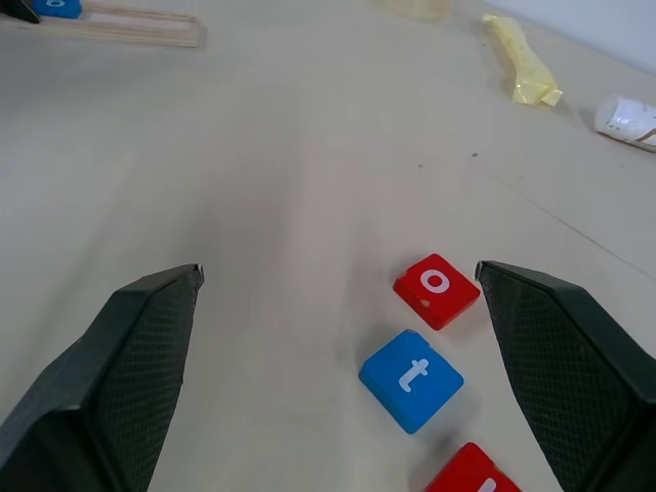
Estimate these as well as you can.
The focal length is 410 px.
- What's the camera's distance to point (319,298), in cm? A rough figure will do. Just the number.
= 20
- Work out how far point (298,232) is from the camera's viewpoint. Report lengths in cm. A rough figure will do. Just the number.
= 23
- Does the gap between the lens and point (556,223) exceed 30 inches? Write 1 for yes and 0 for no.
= 0
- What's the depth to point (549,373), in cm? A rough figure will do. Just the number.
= 7
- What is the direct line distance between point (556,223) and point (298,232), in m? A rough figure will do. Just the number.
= 0.17
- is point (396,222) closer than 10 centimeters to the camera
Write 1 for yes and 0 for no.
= 0
